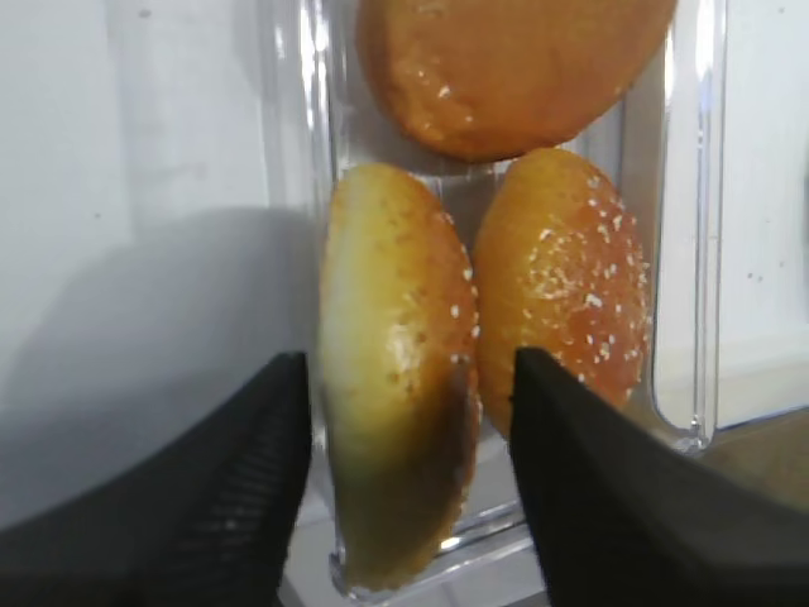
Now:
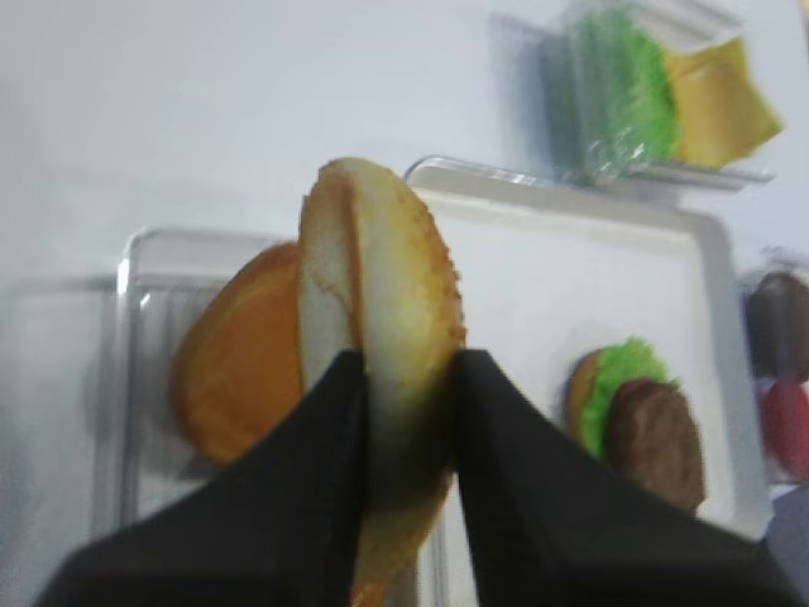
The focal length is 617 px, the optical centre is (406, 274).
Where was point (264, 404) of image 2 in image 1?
[490, 68]
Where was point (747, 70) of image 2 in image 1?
out of view
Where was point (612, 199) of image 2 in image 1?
out of view
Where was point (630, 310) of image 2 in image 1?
out of view
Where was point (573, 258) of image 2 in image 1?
out of view
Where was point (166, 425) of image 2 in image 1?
[344, 99]
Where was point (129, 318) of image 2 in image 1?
out of view
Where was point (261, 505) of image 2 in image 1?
on the gripper
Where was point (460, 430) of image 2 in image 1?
on the gripper
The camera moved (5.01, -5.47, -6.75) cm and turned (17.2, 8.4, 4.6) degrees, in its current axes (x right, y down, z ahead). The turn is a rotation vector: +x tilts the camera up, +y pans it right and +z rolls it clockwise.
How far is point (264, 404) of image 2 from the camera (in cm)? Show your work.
Same point in image 1: (490, 68)
Lens distortion: small
Corrected for the turn = (490, 68) rotated by (-17.2, -8.4, -4.6) degrees = (388, 259)
Shift in y = 259 - 404 = -145 px
Pixels from centre = 259 - 274 = -15 px
Depth = (focal length · move down - pixels from centre · move ahead) / shift = (617 · (-5.47) - (-15) · (-6.75)) / (-145) = (-3374.99 - 101.25) / (-145) = -3476.24 / (-145) = 24.0 cm
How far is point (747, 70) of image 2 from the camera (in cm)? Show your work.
Same point in image 1: out of view, so can't triangulate
Depth by eye ≈ 57.3 cm
